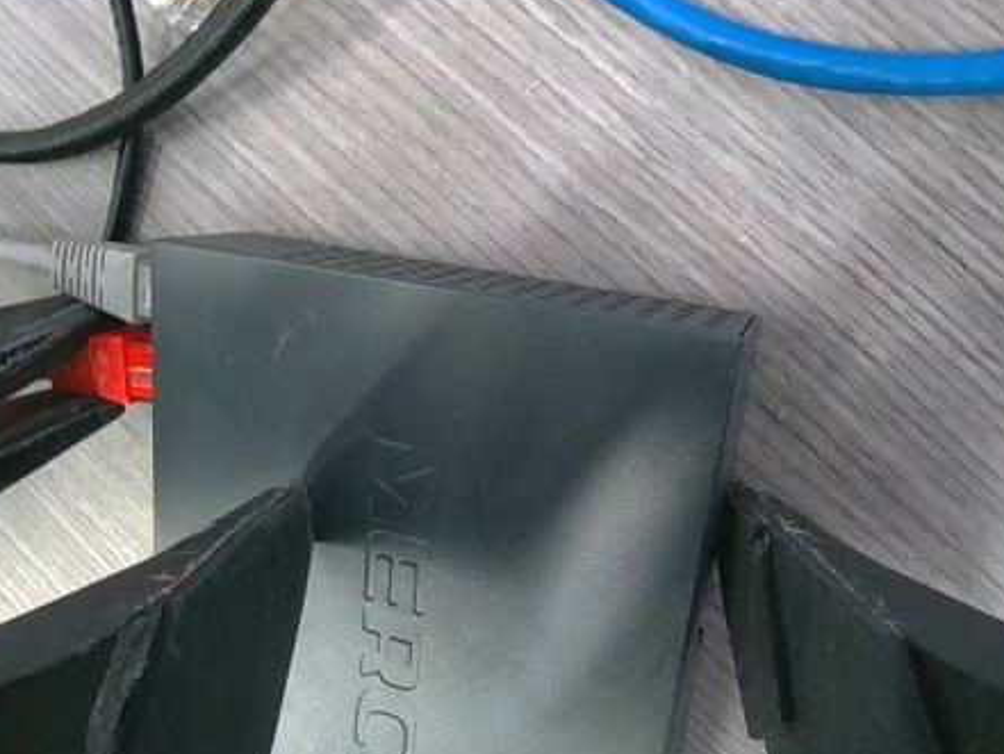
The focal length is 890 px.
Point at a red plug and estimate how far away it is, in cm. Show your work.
Location: (108, 370)
Opposite edges: (101, 333), (101, 397)
Apparent span = 397 - 333 = 64 px
Real span ~ 1.3 cm
Distance = focal length * real span / apparent span = 890 * 1.3 / 64 = 18.1 cm
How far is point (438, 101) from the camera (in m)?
0.153
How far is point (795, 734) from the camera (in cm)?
11.4
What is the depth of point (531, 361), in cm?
12.9
